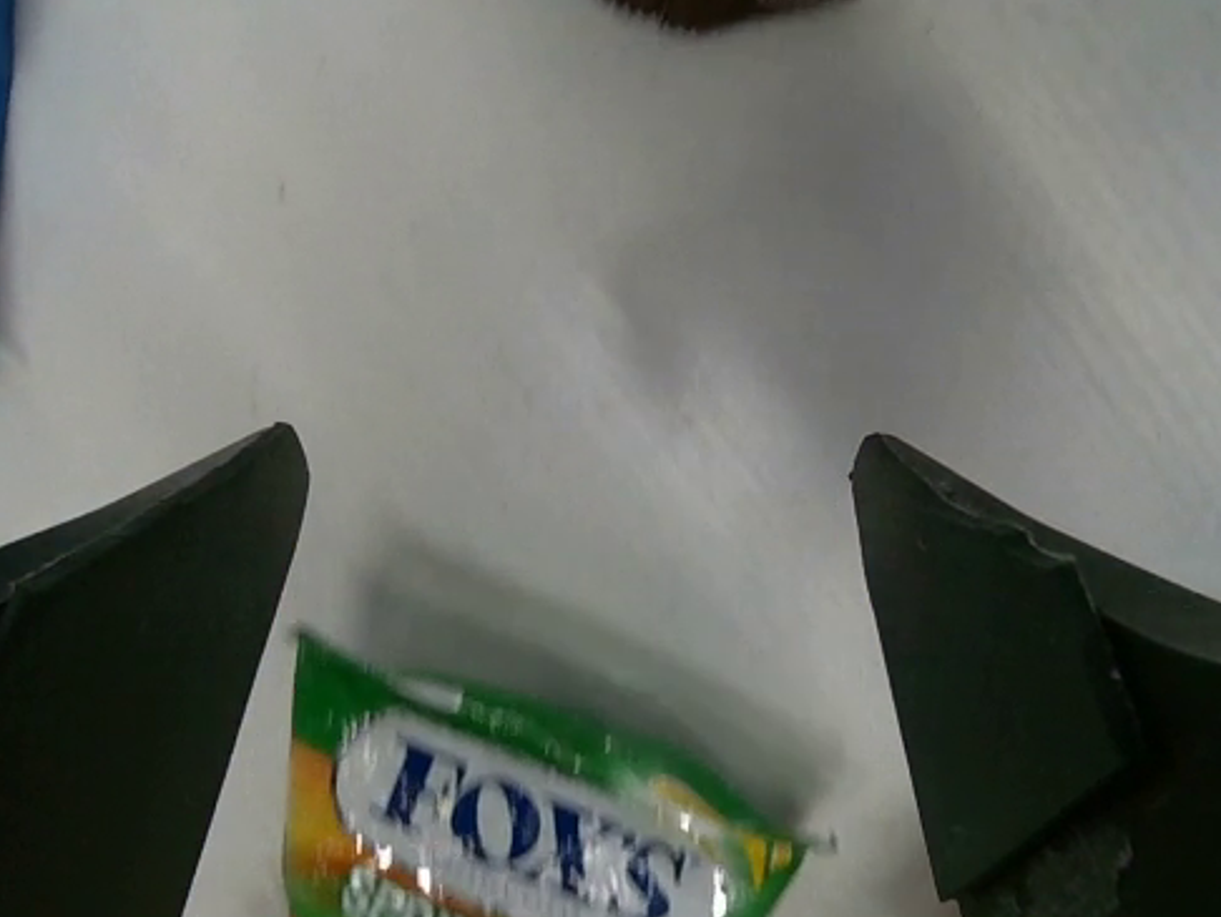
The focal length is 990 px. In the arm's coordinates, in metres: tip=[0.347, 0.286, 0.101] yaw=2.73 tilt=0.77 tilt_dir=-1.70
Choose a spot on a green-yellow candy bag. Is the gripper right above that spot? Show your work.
Green-yellow candy bag: pixel (528, 820)
Going straight down, the gripper lands at: (683, 366)
Offset right in the picture ≈ -0.030 m
Offset up in the picture ≈ -0.108 m
Picture right, in the arm's axes = (cos(yaw), sin(yaw)) = (cos(2.73), sin(2.73)) = (-0.916, 0.400)
Picture up, in the arm's axes = (-sin(yaw), cos(yaw)) = (-0.400, -0.916)
Move = offset right × picture right + offset up × picture up = -0.030 × (-0.916, 0.400) + (-0.108) × (-0.400, -0.916) = (0.071, 0.087) m
New position = tip + move = (0.347, 0.286) + (0.071, 0.087) = (0.418, 0.373) m
Distance to move = √(0.071² + 0.087²) = 0.112 m
Lined up (within 0.02 m)? 0.112 ≥ 0.02, so no
